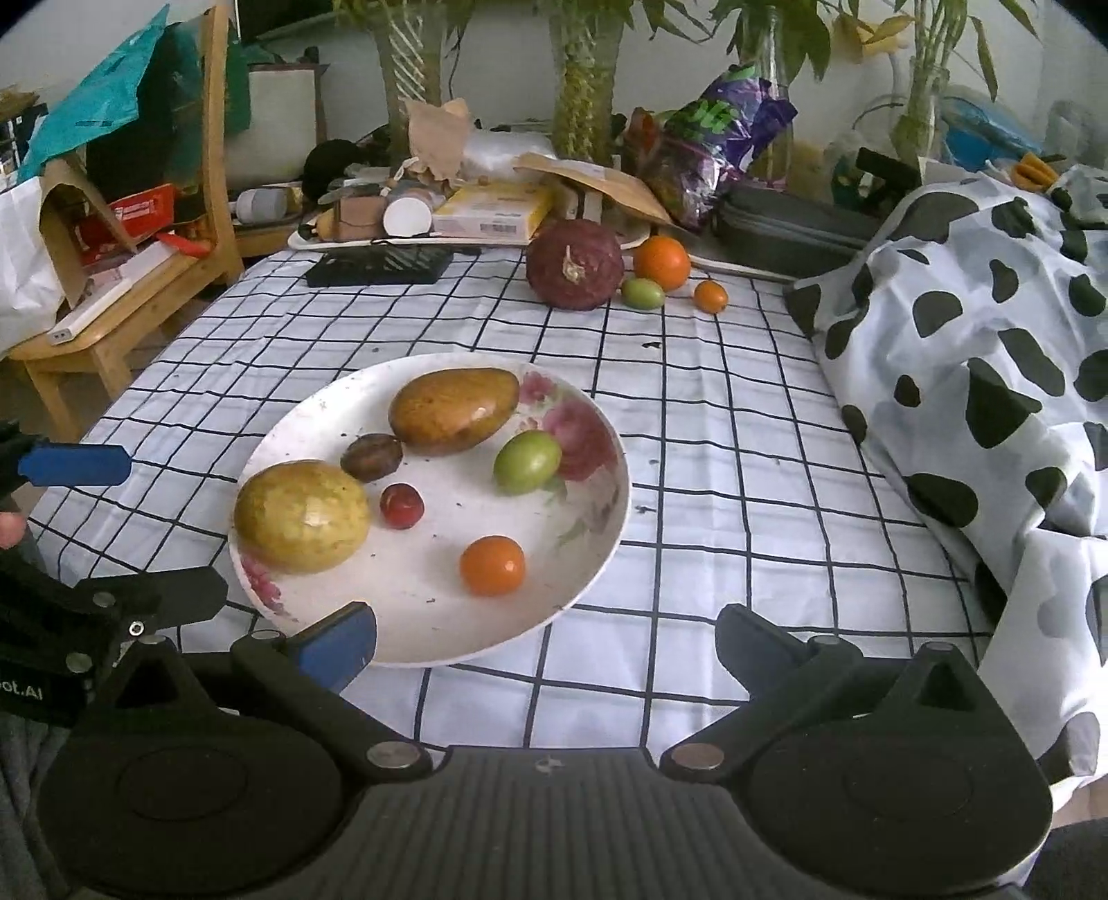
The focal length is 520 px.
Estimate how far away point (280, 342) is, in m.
0.390
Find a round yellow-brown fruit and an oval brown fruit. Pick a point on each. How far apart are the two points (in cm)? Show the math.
Round yellow-brown fruit: at (302, 516), depth ≈ 20.0 cm
Oval brown fruit: at (453, 410), depth ≈ 26.7 cm
Gap across the image ≈ 7.4 cm
Depth gap = 26.7 − 20.0 = 6.7 cm
Distance = √(gap across the image² + depth gap²) = √(7.4² + 6.7²) = 10.0 cm
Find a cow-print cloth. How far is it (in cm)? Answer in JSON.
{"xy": [984, 388], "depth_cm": 23.5}
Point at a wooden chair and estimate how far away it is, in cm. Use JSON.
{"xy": [215, 138], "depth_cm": 63.9}
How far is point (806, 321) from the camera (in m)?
0.402
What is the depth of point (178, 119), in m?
0.604
